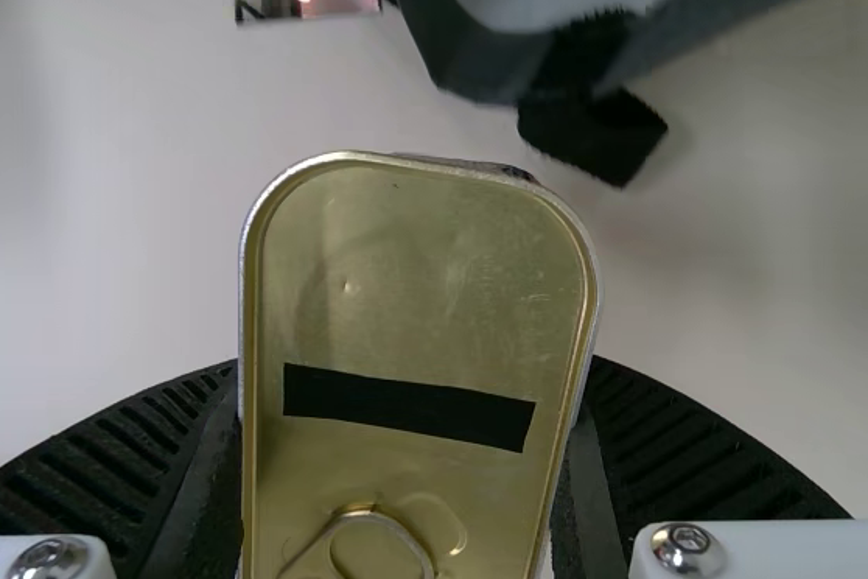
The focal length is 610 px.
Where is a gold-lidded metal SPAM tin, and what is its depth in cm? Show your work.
Position in the image: (416, 284)
Opposite edges: (239, 408), (571, 431)
Size in pixels = sqrt((571 - 239)^2 + (431 - 408)^2) = 333 px
Real size ≈ 5.3 cm
Distance from the camera = focal length * real size / size in pixels = 610 * 5.3 / 333 = 9.7 cm
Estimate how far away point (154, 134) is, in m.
0.240
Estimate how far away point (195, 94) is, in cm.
24.0
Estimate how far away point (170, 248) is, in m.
0.237
